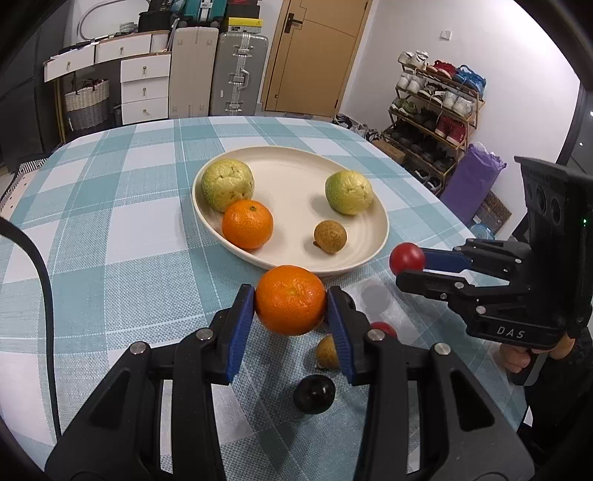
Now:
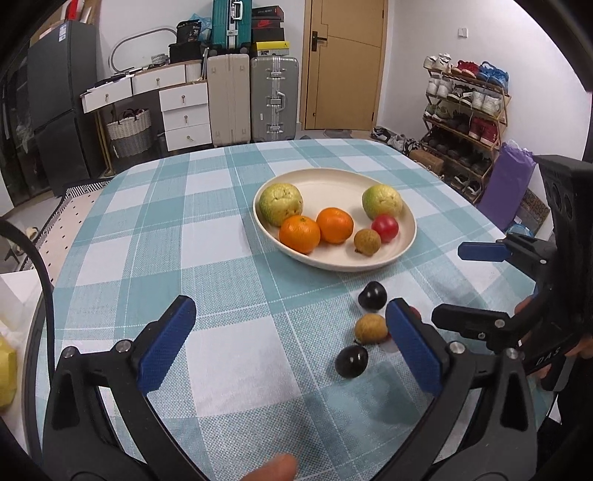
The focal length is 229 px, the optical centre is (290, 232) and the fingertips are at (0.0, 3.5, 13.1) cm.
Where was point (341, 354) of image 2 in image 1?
[301, 386]
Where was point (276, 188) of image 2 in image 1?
[222, 164]
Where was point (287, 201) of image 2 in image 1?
[235, 181]
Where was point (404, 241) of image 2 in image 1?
[373, 239]
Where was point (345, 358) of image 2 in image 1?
[307, 391]
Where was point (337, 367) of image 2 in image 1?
[296, 400]
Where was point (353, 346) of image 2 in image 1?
[316, 375]
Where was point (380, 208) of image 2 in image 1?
[346, 198]
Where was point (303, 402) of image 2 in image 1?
[256, 441]
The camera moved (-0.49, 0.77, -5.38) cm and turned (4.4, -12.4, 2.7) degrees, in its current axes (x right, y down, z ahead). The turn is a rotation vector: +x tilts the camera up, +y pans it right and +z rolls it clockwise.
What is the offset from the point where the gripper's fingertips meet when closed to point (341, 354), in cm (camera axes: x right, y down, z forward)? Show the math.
Same point in image 1: (301, 386)
Lens distortion: too large to triangulate
Estimated depth ≈ 16.0 cm
Right of the camera ≈ 4.1 cm
Down from the camera ≈ 9.8 cm
Offset = (right, down, depth) - fingertips = (4.1, 9.8, 16.0) - (0.0, 3.5, 13.1) = (4.1, 6.3, 2.9) cm
Is that point where the fingertips would close? no
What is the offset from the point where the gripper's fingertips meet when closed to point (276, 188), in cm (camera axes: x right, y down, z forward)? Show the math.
Same point in image 1: (222, 164)
Lens distortion: small
With the camera's turn undone = (222, 164) rotated by (-4.4, 12.4, -2.7) degrees = (272, 187)
Parallax in x = 272 - 276 = -4 px, too small to triangulate
Estimated depth ≈ 27.9 cm
Right of the camera = (x - centre x) · depth / focal length = (276 - 290) · 27.9 / 229 = -1.7 cm
Down from the camera = (y - centre y) · depth / focal length = (188 - 232) · 27.9 / 229 = -5.4 cm
Offset = (right, down, depth) - fingertips = (-1.7, -5.4, 27.9) - (0.0, 3.5, 13.1) = (-1.7, -8.9, 14.8) cm
Is that point where the fingertips would close? no
